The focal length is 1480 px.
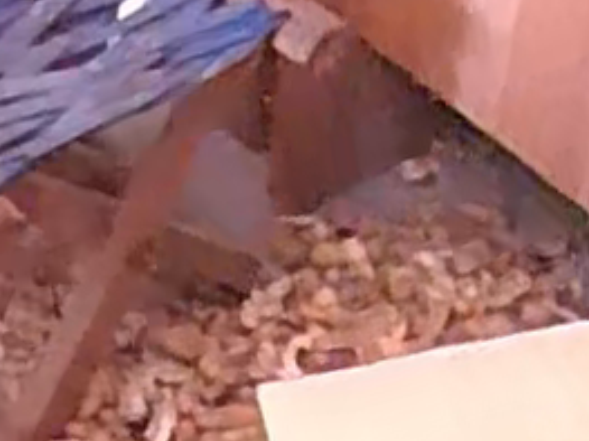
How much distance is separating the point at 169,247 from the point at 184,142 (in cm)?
6.9

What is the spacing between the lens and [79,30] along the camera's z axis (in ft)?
2.54

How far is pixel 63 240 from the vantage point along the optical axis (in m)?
0.93

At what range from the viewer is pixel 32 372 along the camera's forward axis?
0.90 m

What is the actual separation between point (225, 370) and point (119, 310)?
0.274 ft

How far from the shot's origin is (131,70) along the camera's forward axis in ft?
2.47

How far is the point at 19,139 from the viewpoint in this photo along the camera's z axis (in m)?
0.72

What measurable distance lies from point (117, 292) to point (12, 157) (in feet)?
0.72

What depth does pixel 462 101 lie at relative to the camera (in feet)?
2.99

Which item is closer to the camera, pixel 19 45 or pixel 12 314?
pixel 19 45

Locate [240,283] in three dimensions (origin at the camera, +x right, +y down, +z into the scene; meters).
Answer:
(-0.034, 0.039, 0.932)

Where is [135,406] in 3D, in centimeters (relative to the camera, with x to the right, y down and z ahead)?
(-9.2, 10.7, 84.7)

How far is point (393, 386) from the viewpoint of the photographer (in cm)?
43.2

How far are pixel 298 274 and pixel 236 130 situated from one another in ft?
0.35

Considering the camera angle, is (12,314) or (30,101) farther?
(12,314)

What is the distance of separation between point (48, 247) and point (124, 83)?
20.8 centimetres

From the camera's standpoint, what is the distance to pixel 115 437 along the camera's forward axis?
2.744 feet

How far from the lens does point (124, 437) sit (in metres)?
0.84

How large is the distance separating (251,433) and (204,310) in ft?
0.42

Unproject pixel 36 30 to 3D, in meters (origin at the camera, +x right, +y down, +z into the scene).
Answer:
(-0.136, -0.101, 0.778)
